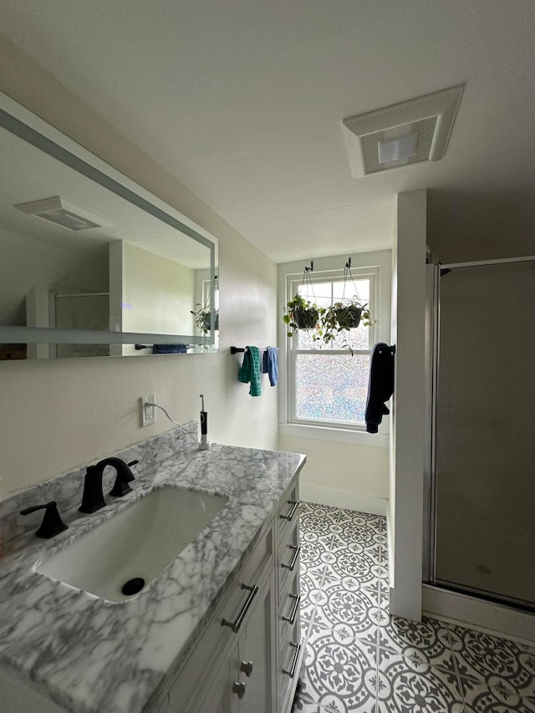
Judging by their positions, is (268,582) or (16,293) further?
(268,582)

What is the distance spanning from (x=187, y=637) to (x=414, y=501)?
4.73 ft

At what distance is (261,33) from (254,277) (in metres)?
1.62

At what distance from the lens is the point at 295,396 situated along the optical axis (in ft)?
9.78

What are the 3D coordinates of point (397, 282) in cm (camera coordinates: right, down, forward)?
(72, -41, 165)

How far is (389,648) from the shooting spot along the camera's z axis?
1458 mm

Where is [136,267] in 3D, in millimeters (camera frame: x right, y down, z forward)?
(-537, -367, 1223)

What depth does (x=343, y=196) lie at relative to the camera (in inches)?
64.5

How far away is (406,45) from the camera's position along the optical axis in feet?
2.66

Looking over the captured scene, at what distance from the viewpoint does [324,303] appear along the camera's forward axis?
112 inches

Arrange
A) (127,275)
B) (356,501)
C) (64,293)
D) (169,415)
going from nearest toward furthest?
(64,293)
(127,275)
(169,415)
(356,501)

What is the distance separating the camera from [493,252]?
2.53m

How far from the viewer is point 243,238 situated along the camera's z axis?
2.20 m

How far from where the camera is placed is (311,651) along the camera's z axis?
1454 millimetres

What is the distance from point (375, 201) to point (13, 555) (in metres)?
2.10

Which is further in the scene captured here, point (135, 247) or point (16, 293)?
point (135, 247)

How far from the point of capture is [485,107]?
1.01 metres

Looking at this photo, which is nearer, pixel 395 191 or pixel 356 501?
pixel 395 191

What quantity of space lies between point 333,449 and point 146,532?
2017mm

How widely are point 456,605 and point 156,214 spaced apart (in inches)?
97.6

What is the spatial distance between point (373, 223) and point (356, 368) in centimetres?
125

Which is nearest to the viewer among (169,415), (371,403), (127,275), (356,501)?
(127,275)

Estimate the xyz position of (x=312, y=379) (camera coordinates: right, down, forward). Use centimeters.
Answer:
(44, 23, 292)
